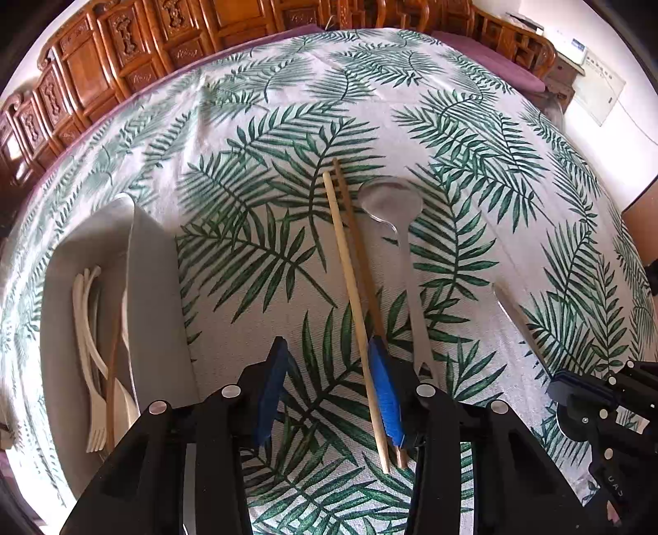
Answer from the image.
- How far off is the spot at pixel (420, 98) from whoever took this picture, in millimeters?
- ~214 mm
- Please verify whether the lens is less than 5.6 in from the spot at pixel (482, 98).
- no
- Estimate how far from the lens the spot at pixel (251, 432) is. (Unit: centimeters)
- ~6.6 cm
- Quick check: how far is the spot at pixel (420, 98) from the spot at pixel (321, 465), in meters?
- ~0.335 m
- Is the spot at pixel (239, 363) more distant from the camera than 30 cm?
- no
